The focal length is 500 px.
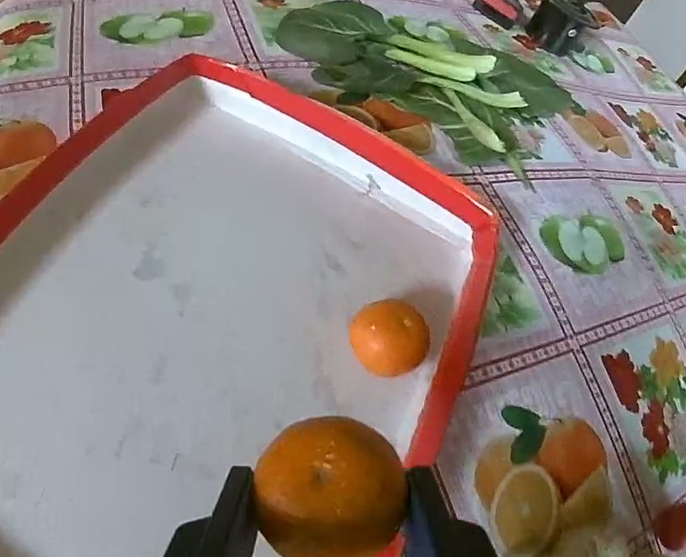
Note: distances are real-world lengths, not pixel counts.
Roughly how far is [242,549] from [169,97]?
24.4 centimetres

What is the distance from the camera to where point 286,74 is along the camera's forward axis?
32.5 cm

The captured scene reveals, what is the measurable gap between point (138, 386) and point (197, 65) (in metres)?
0.18

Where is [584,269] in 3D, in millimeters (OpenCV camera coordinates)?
(159, -10, 302)

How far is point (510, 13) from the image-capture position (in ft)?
1.54

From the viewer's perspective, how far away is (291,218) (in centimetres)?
24.9

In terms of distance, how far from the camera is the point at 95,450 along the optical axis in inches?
6.32

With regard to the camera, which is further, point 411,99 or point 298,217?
point 411,99

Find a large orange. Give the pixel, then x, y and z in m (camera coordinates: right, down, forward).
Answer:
[329, 492], at (-0.003, 0.044, 0.097)

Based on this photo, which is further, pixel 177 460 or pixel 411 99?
pixel 411 99

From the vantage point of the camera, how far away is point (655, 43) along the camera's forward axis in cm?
134.2

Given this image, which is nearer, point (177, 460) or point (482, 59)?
point (177, 460)

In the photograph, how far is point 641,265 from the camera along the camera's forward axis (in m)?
0.33

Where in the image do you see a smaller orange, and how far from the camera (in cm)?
(389,337), 20.1 cm

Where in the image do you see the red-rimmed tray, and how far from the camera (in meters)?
(478, 288), 0.231 meters

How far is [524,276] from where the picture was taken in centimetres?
28.2

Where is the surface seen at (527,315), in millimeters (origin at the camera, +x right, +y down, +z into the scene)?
(104, 18, 267)

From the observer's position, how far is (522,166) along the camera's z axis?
0.34 meters

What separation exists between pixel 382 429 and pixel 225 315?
0.08 metres

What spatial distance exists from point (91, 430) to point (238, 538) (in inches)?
4.10
